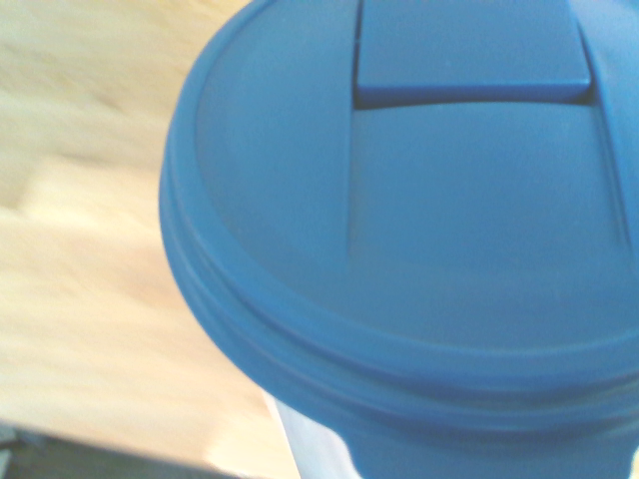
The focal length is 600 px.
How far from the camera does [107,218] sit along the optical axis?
1.496ft

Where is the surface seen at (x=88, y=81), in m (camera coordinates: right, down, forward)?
(-0.189, -0.124, 0.497)

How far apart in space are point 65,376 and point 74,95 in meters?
0.226

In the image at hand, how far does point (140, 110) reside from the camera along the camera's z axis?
484mm

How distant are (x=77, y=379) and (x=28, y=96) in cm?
24.3

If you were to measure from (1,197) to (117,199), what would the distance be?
0.300 feet

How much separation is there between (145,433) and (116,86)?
272 millimetres

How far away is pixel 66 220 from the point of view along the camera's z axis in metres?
0.458

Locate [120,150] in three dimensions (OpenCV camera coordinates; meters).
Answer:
(-0.156, -0.065, 0.474)

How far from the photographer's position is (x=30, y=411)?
41.2 centimetres

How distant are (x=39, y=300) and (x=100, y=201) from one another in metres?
0.084

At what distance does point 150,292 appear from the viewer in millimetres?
434

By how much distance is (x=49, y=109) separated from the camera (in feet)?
1.627

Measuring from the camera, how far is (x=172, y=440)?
0.399 m

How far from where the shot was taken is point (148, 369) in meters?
0.416

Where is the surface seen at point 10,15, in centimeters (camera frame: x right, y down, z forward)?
(-27.4, -19.3, 53.8)

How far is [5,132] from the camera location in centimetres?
48.9

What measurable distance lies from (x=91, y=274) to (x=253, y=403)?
5.96 inches
